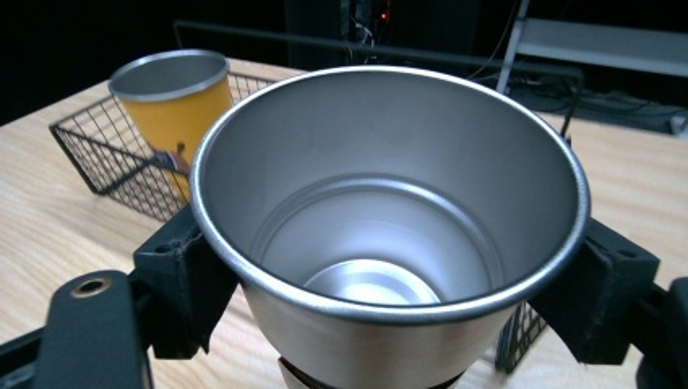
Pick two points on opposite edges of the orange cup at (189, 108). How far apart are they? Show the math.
Actual span ≈ 7.2 cm
Edges: (145, 138), (228, 84)
Apparent span = √((228 − 145)² + (138 − 84)²) = 99 px
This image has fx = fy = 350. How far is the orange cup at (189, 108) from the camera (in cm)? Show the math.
Depth = focal length × actual span ÷ apparent span = 350 × 7.2 ÷ 99 = 25.5 cm
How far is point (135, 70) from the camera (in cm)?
27.5
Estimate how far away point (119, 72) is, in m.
0.27
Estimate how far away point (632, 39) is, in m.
1.33
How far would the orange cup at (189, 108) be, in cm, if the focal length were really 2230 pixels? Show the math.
Depth = focal length × actual span ÷ apparent span = 2230 × 7.2 ÷ 99 = 162.2 cm
